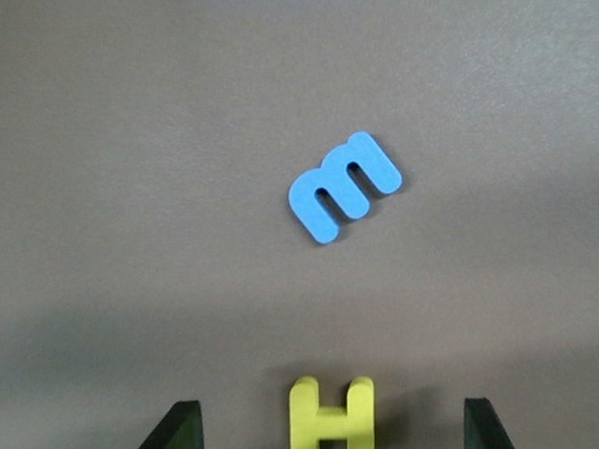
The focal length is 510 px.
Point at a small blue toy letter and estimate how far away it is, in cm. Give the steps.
Position in the image: (359, 153)
Endpoints: (300, 220), (384, 154)
Size in the image = √((384 − 300)² + (220 − 154)²) = 107 px
True size ≈ 3.7 cm
Distance = focal length × true size / size in the image = 510 × 3.7 / 107 = 17.6 cm
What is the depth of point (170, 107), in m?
0.18
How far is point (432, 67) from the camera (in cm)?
17.6
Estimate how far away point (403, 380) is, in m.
0.18
